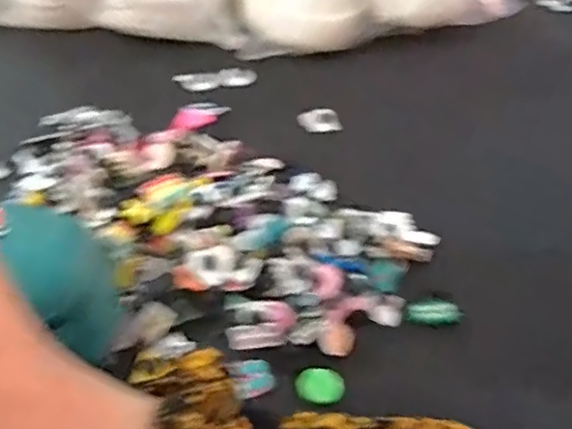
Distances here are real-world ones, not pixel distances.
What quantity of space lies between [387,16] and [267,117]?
16.6cm

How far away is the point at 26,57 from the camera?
63.1cm

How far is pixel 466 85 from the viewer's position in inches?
26.01

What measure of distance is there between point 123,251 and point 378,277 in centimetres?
18.9

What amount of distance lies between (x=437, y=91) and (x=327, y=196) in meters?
0.229

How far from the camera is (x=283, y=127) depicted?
0.669 meters

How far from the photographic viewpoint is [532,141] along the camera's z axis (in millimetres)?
636

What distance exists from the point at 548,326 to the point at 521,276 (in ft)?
0.170

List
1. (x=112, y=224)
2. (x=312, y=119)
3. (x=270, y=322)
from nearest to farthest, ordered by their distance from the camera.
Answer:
(x=270, y=322)
(x=112, y=224)
(x=312, y=119)

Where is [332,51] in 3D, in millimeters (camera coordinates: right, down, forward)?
(50, -177, 658)

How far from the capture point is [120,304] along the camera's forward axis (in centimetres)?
42.3

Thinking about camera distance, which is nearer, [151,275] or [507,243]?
[151,275]

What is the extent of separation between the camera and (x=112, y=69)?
64.5cm

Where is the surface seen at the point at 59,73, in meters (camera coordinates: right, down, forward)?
(-0.241, -0.149, 0.630)

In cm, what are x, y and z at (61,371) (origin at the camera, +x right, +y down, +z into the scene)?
(-6.9, 4.8, 18.3)

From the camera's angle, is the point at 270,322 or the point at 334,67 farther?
the point at 334,67

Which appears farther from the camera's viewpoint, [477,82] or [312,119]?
[477,82]

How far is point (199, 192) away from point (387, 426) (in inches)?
11.12

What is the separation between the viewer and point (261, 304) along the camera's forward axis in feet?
1.376

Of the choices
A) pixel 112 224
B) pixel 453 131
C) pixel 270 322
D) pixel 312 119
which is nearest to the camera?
pixel 270 322

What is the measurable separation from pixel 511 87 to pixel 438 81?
7.5cm

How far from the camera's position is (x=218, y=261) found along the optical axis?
1.409 feet

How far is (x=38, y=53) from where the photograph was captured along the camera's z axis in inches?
25.00
